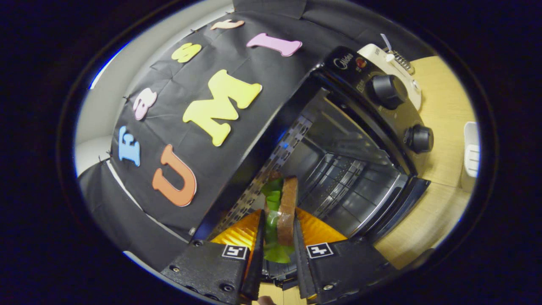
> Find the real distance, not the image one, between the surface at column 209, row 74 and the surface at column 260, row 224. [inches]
30.1 inches
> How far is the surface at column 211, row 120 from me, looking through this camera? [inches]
22.0 inches
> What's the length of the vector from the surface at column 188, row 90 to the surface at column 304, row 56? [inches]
24.9 inches
